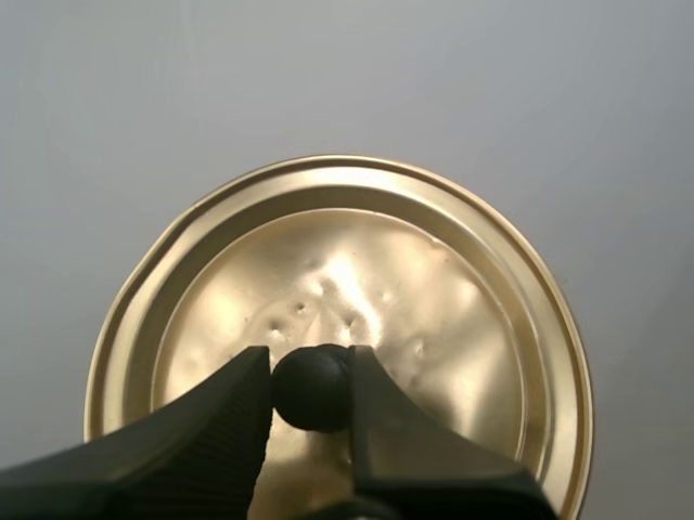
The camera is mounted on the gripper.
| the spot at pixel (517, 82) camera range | 33 centimeters |
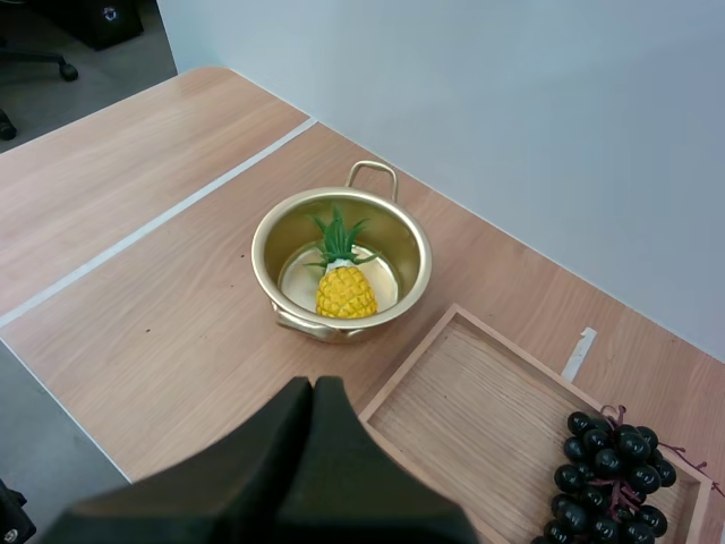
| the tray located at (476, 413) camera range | 40 centimeters |
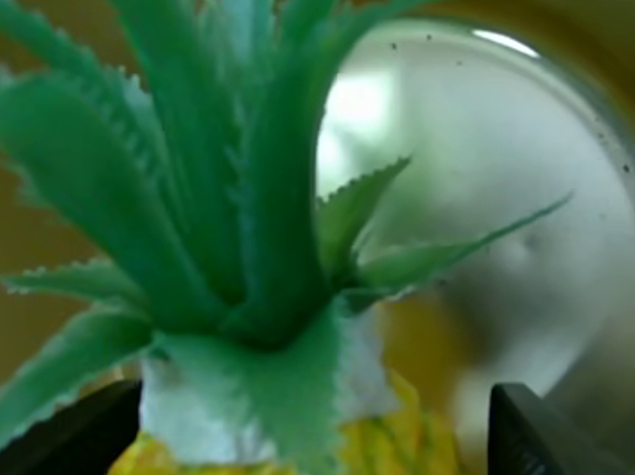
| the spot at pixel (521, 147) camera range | 14 centimeters |
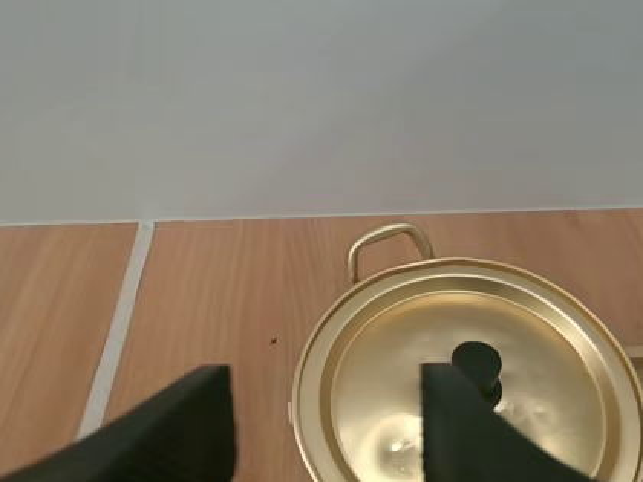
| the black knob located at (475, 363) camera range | 27 centimeters |
